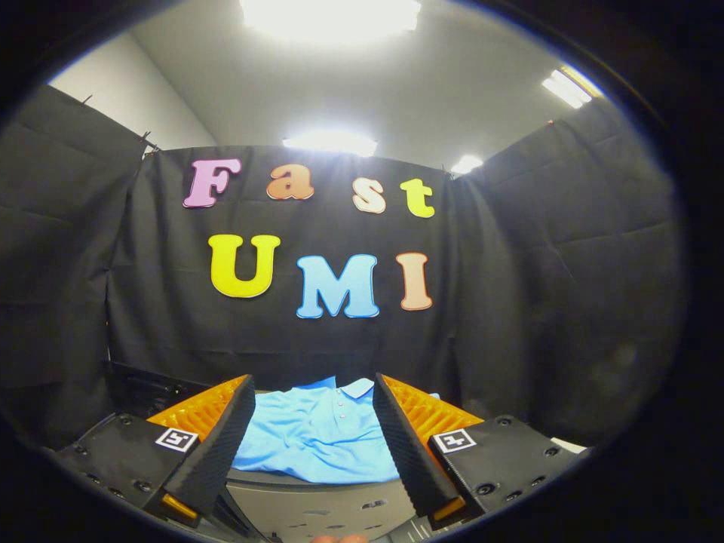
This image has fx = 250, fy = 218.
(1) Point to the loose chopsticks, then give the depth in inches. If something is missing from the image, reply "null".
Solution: null
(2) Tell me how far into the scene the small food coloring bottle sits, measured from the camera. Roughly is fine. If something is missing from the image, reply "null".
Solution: null
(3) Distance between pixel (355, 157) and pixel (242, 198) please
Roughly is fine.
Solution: approximately 26 inches
